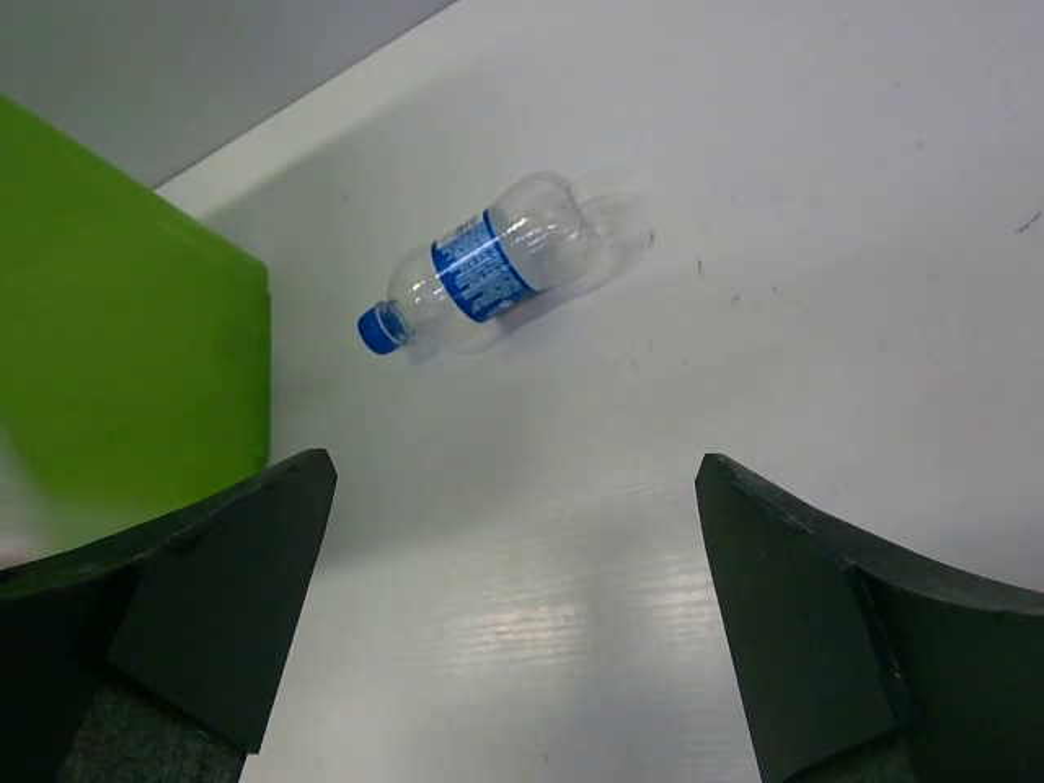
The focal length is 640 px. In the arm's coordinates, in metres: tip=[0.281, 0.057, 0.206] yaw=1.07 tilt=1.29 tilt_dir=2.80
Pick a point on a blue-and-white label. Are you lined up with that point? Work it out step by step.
Blue-and-white label: pixel (480, 278)
Spot straight below the gripper: (721, 557)
Gap right in the image ~ -0.105 m
Gap up in the image ~ 0.152 m
Image right, in the arm's axes = (cos(yaw), sin(yaw)) = (cos(1.07), sin(1.07)) = (0.480, 0.877)
Image up, in the arm's axes = (-sin(yaw), cos(yaw)) = (-0.877, 0.480)
Move = gap right * image right + gap up * image up = -0.105 * (0.480, 0.877) + 0.152 * (-0.877, 0.480) = (-0.184, -0.019) m
Target = tip + move = (0.281, 0.057) + (-0.184, -0.019) = (0.097, 0.038) m
Distance to move = sqrt((-0.184)**2 + (-0.019)**2) = 0.185 m
Lined up (within 0.02 m)? 0.185 >= 0.02, so no
